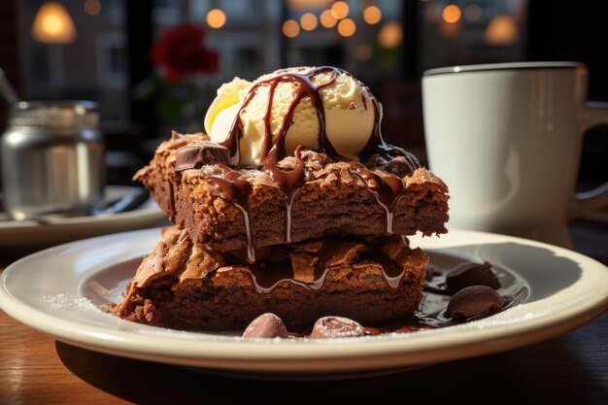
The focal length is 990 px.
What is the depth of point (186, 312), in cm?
33.6
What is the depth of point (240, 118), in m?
0.362
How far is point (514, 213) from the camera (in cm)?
42.7
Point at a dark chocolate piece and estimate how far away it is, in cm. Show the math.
Position in the image: (471, 277)
Edges: (446, 278), (495, 276)
Apparent size = sqrt((495 - 446)^2 + (278 - 276)^2) = 49 px
Physical size: about 1.8 cm
Distance = focal length * physical size / apparent size = 990 * 1.8 / 49 = 36.4 cm
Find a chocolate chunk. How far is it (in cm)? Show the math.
Position in the image: (336, 328)
Edges: (313, 328), (363, 328)
Apparent size = 363 - 313 = 50 px
Physical size: about 1.5 cm
Distance = focal length * physical size / apparent size = 990 * 1.5 / 50 = 29.7 cm
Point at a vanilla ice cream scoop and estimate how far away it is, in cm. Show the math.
Position in the image: (292, 114)
Edges: (205, 119), (380, 110)
Apparent size = sqrt((380 - 205)^2 + (119 - 110)^2) = 175 px
Physical size: about 6.4 cm
Distance = focal length * physical size / apparent size = 990 * 6.4 / 175 = 36.2 cm
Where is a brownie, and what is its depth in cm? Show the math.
Position in the image: (309, 205)
Edges: (137, 179), (446, 208)
Apparent size = sqrt((446 - 137)^2 + (208 - 179)^2) = 310 px
Physical size: about 10.4 cm
Distance = focal length * physical size / apparent size = 990 * 10.4 / 310 = 33.2 cm
